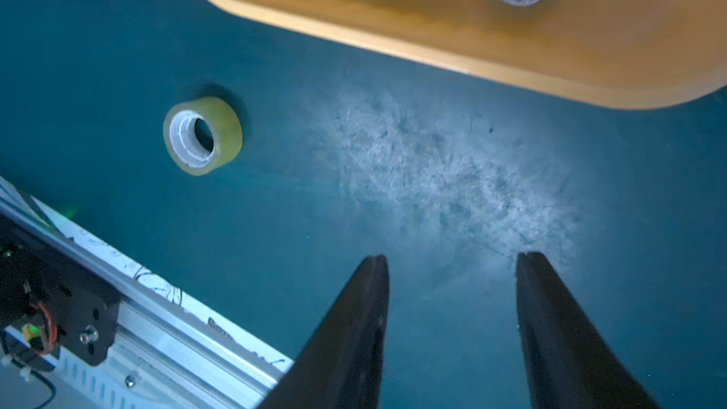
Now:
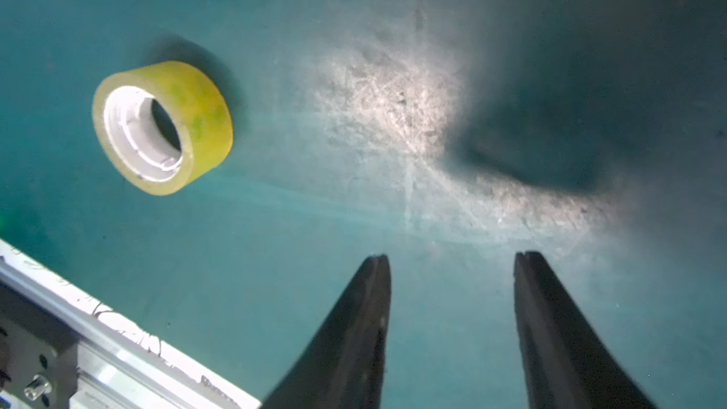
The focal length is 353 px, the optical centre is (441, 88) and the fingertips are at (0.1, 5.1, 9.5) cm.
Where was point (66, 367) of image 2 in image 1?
[109, 322]
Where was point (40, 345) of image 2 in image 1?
[95, 300]
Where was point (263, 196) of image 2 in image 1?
[258, 178]
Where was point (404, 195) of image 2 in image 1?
[340, 173]
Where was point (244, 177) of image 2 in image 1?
[247, 165]
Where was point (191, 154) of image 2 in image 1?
[218, 151]
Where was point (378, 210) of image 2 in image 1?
[326, 183]
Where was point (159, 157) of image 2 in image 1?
[198, 153]
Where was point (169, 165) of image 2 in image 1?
[204, 158]
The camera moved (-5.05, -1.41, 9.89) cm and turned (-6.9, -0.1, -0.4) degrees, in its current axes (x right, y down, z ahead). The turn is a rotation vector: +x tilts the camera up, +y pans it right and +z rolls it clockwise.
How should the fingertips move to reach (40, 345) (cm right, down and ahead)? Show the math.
Same point in image 1: (95, 300)
Lens distortion: small
Without the rotation = (95, 300) rotated by (6.9, 0.1, 0.4) degrees = (116, 243)
Shift in y = 243 - 345 = -102 px
Pixels from centre = 243 - 88 = 155 px
Depth = (focal length × move down - pixels from centre × move ahead) / shift = (353 × (-1.41) - 155 × 9.89) / (-102) = (-497.73 - 1532.95) / (-102) = -2030.68 / (-102) = 19.9 cm
Right of the camera ≈ -22.7 cm
Down from the camera ≈ 13.5 cm
From the fingertips = (right, down, depth) - fingertips = (-22.7, 13.5, 19.9) - (0.1, 5.1, 9.5) = (-22.8, 8.4, 10.4) cm
Between the fingers? no
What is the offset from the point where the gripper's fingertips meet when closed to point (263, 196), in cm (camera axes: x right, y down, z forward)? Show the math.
Same point in image 1: (258, 178)
Lens distortion: small
Without the rotation = (258, 178) rotated by (6.9, 0.1, 0.4) degrees = (262, 133)
Shift in y = 133 - 196 = -63 px
Pixels from centre = 133 - 88 = 45 px
Depth = (focal length × move down - pixels from centre × move ahead) / shift = (353 × (-1.41) - 45 × 9.89) / (-63) = (-497.73 - 445.05) / (-63) = -942.78 / (-63) = 15.0 cm
Right of the camera ≈ -7.6 cm
Down from the camera ≈ 4.3 cm
From the fingertips = (right, down, depth) - fingertips = (-7.6, 4.3, 15.0) - (0.1, 5.1, 9.5) = (-7.7, -0.8, 5.5) cm
Between the fingers? no
